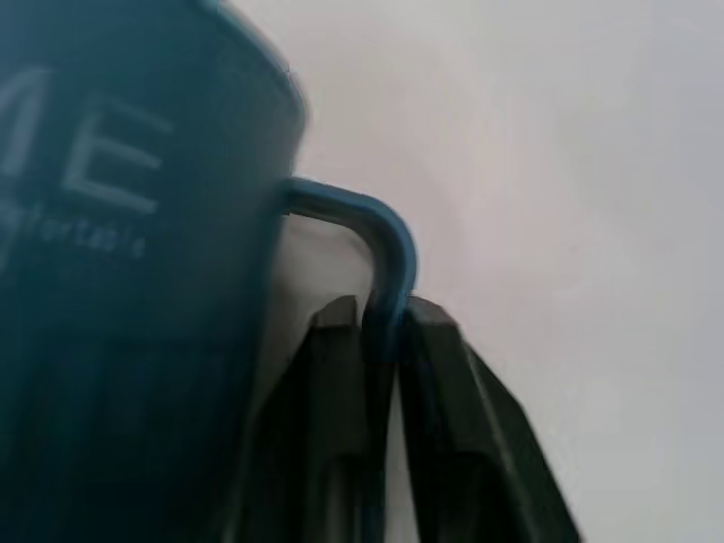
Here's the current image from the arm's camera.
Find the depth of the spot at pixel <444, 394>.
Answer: 2.5 in from the camera.
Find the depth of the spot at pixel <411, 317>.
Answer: 3.1 in from the camera.
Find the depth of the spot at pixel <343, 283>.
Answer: 3.8 in from the camera.
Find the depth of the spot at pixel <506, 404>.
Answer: 2.6 in from the camera.
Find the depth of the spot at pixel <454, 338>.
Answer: 2.8 in from the camera.
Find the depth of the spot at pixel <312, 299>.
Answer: 3.8 in from the camera.
